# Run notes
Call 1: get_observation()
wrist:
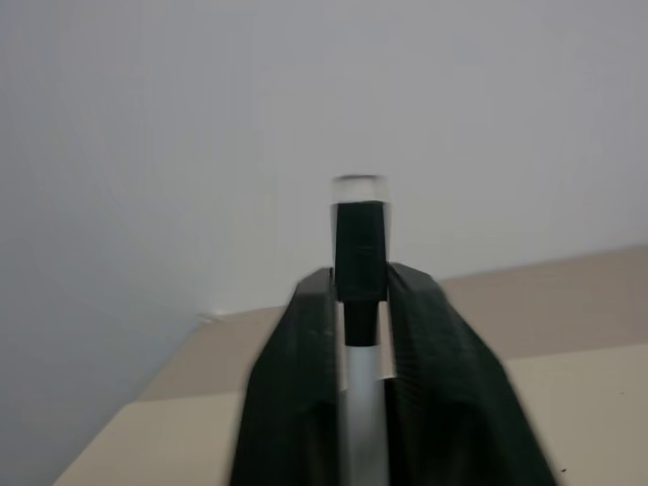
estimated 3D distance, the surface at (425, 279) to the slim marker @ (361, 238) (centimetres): 1.7
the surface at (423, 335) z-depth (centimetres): 6.8
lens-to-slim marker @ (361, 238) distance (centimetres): 9.4
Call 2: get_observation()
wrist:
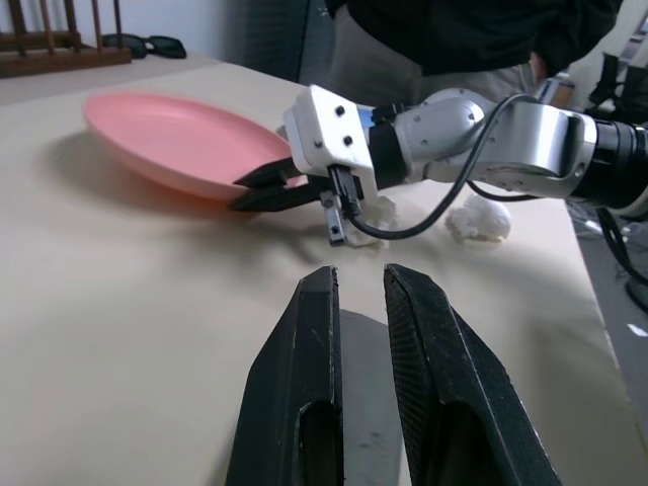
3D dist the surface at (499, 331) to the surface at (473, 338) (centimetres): 23.0
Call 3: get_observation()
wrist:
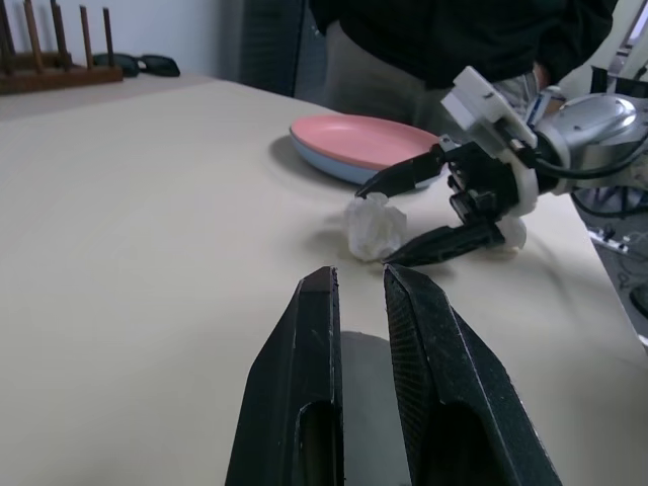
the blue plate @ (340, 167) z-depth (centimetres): 40.1
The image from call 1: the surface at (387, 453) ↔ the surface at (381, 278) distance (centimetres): 3.9
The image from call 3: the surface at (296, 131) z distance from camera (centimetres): 46.8
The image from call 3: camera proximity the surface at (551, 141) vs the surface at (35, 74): surface at (551, 141)
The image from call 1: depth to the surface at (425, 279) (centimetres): 9.0
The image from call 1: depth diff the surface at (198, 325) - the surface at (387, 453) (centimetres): 46.6
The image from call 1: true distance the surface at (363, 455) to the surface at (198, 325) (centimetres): 50.7
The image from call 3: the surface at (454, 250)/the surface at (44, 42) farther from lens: surface at (44, 42)
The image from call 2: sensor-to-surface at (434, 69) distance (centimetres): 81.4
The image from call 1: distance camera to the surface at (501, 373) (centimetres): 6.5
